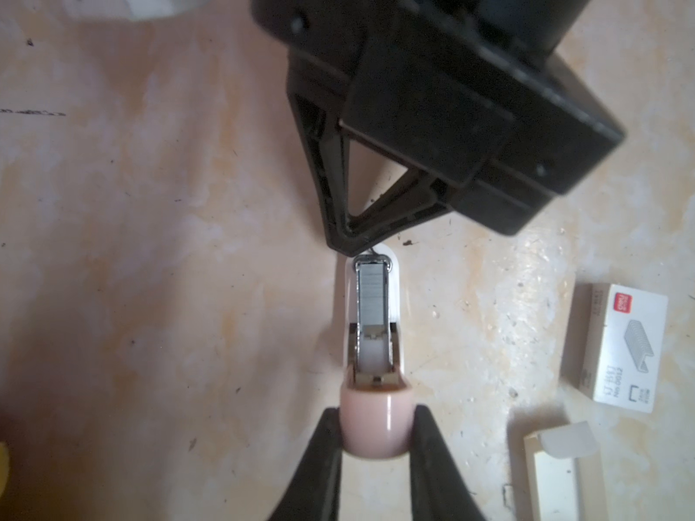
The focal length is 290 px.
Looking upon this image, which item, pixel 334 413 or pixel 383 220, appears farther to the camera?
pixel 383 220

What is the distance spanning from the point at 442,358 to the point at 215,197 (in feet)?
0.471

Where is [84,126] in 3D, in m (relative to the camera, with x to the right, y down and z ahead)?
(-0.137, -0.066, 0.169)

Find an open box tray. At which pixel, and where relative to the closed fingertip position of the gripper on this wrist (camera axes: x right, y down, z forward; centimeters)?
[555,473], offset (10.1, 5.5, 5.1)

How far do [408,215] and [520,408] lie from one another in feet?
0.392

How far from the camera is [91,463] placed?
16.4 cm

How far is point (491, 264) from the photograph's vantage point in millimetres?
151

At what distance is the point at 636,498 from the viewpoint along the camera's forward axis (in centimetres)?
14.2

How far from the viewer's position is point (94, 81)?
0.169 m

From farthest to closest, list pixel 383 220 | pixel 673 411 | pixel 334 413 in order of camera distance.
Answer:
pixel 673 411, pixel 383 220, pixel 334 413

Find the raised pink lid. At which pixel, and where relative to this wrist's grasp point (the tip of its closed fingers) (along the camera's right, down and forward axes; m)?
(372,402), offset (-0.001, -0.013, -0.011)

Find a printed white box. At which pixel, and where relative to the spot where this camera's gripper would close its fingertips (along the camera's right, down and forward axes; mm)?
(614,345), offset (121, -11, 37)

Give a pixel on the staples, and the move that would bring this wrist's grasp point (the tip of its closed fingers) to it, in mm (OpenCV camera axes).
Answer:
[372,295], offset (4, -35, 44)

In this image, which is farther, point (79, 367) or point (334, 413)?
point (79, 367)

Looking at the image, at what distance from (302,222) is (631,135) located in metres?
0.186

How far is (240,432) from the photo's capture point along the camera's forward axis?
0.159 m

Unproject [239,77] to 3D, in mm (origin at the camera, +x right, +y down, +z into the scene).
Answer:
(-57, -92, 163)

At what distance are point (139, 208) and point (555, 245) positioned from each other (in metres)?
0.222

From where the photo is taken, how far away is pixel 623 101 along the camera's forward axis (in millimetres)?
147

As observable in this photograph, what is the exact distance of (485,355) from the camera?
0.150m

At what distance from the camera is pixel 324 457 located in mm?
73
